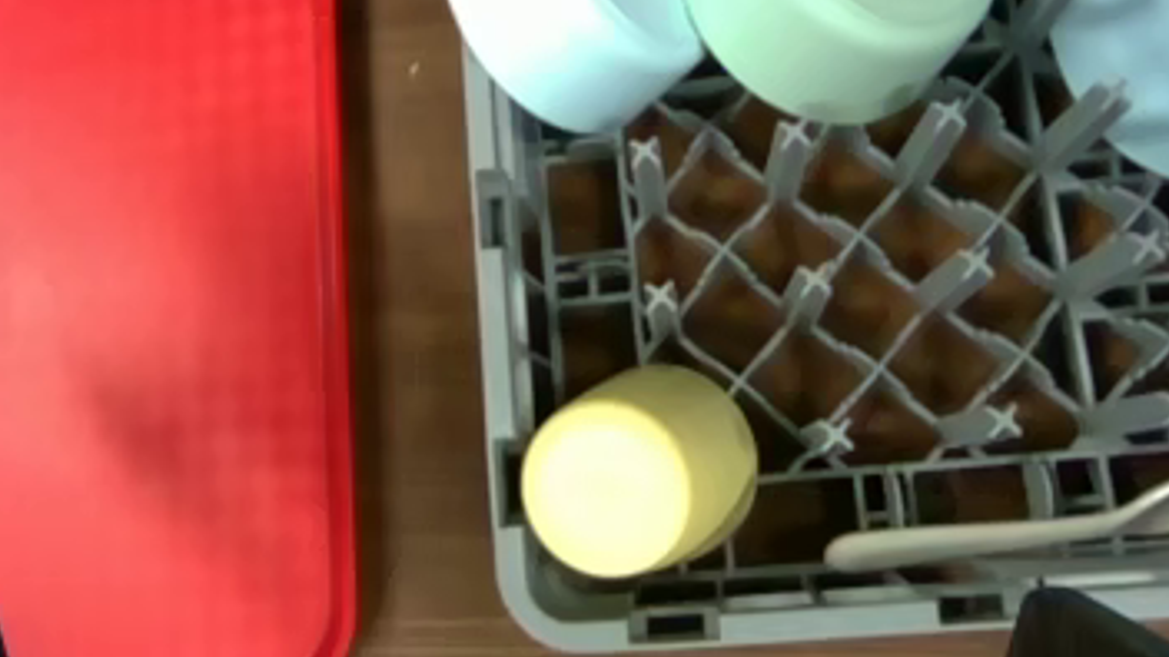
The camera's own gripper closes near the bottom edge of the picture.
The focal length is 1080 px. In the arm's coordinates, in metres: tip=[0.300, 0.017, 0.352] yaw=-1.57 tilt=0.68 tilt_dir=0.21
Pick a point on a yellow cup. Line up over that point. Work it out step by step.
Yellow cup: pixel (645, 459)
Where the gripper would land: (628, 539)
Gap right in the picture ≈ 0.006 m
Gap up in the picture ≈ 0.025 m
Picture right, in the arm's axes = (cos(yaw), sin(yaw)) = (cos(-1.57), sin(-1.57)) = (0.001, -1.000)
Picture up, in the arm's axes = (-sin(yaw), cos(yaw)) = (1.000, 0.001)
Move = gap right * picture right + gap up * picture up = 0.006 * (0.001, -1.000) + 0.025 * (1.000, 0.001) = (0.025, -0.006) m
New position = tip + move = (0.300, 0.017) + (0.025, -0.006) = (0.325, 0.011) m
Distance to move = sqrt(0.025^2 + (-0.006)^2) = 0.026 m
Lined up before the move (within 0.02 m)? 0.026 >= 0.02, so no
